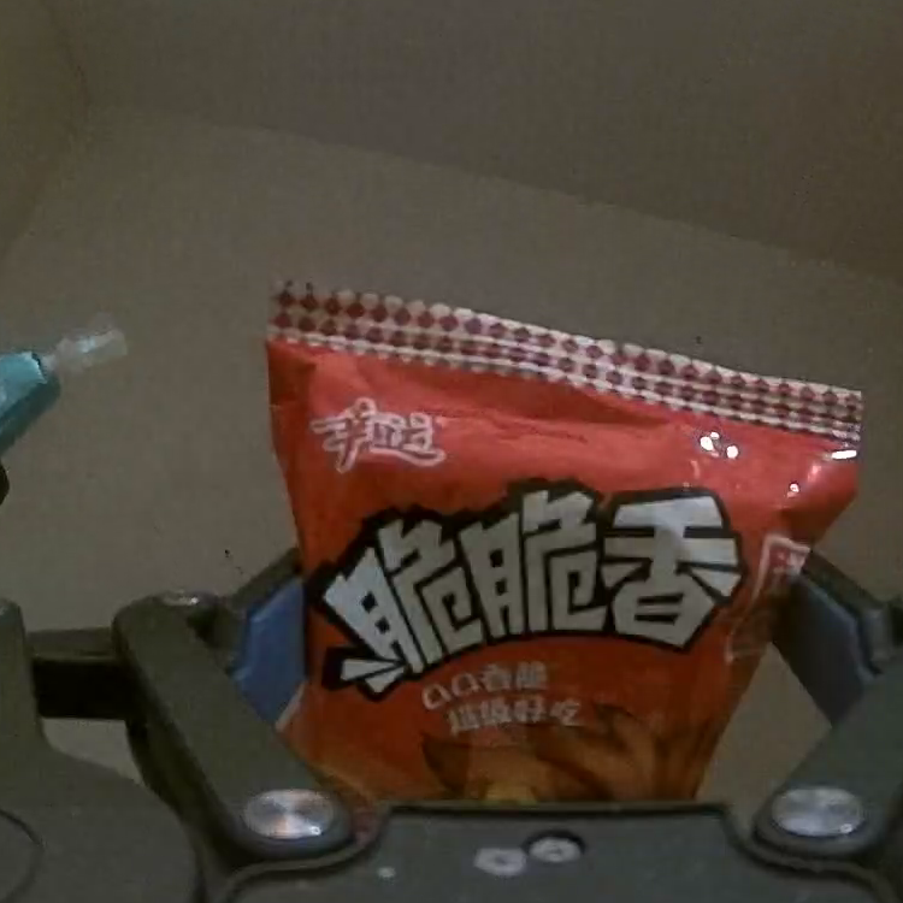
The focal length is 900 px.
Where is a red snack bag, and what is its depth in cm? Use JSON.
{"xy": [553, 539], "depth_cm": 11.8}
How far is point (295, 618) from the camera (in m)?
0.12
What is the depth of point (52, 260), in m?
0.23
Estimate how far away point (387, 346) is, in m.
0.13
